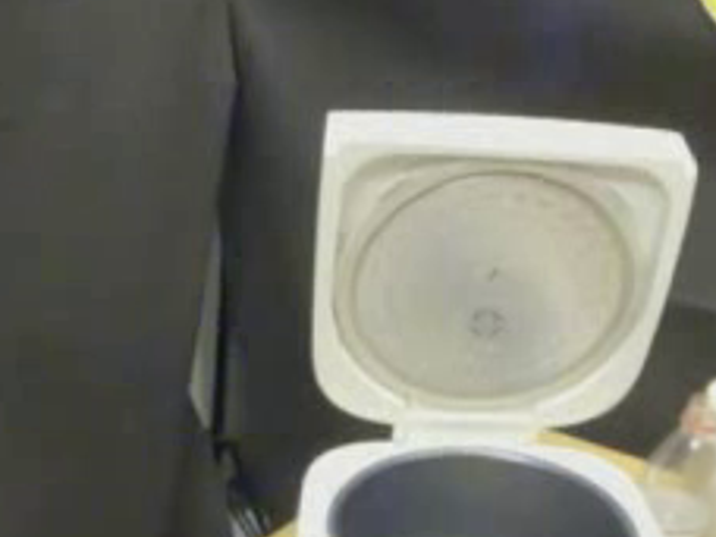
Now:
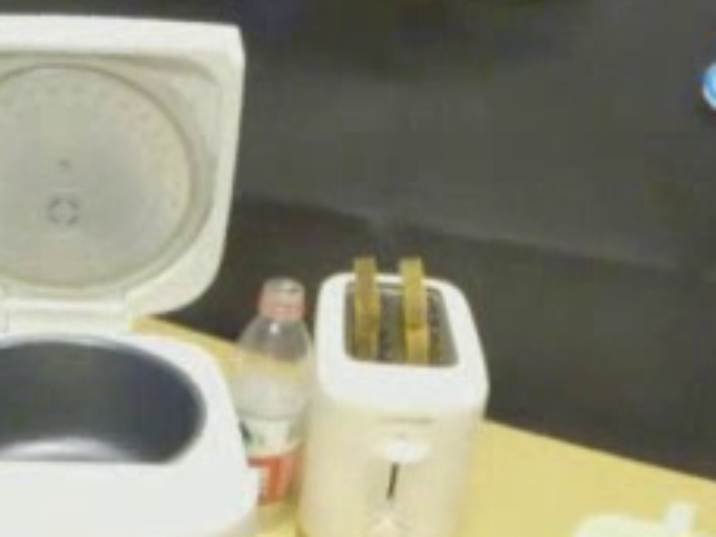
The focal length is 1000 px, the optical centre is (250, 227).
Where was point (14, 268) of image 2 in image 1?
[425, 379]
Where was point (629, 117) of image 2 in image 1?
out of view
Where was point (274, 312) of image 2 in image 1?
[695, 427]
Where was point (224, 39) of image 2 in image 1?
[671, 147]
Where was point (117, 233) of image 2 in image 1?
[538, 345]
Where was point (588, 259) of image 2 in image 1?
out of view
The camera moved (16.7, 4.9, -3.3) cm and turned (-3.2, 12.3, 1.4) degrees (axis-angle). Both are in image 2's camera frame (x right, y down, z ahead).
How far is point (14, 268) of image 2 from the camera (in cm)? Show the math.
Match in image 1: (425, 379)
Lens distortion: too large to triangulate
Depth by eye ≈ 79.9 cm
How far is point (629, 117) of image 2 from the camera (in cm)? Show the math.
Match in image 1: out of view, so can't triangulate
Depth by eye ≈ 94.9 cm
